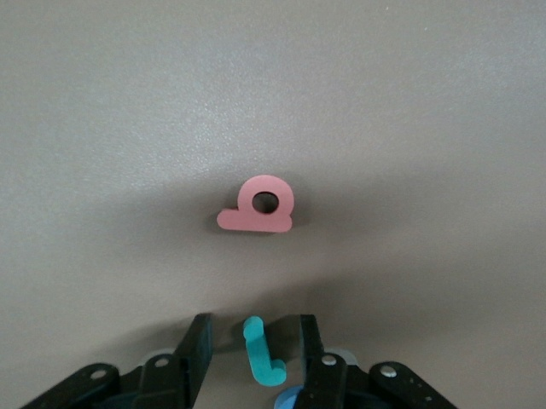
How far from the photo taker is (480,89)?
156 mm

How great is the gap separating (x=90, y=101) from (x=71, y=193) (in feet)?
0.14

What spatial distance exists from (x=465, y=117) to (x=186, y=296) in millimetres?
157

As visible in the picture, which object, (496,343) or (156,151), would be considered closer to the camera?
(156,151)

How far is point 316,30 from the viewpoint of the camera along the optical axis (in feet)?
0.48

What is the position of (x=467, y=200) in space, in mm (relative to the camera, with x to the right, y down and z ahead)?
(94, -4, 161)

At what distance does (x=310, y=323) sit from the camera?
14.9cm

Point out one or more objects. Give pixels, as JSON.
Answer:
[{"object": "blue letter", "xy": [293, 399]}]

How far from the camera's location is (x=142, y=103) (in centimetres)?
14.4

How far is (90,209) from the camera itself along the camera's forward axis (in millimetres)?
146

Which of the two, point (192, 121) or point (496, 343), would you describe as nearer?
point (192, 121)

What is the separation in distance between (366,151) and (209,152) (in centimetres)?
7.2

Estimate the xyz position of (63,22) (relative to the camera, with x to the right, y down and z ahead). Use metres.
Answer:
(-0.089, -0.078, 0.138)

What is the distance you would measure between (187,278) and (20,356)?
83mm

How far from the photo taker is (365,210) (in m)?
0.16

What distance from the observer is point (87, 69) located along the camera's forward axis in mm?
140

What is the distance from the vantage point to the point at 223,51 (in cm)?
14.4
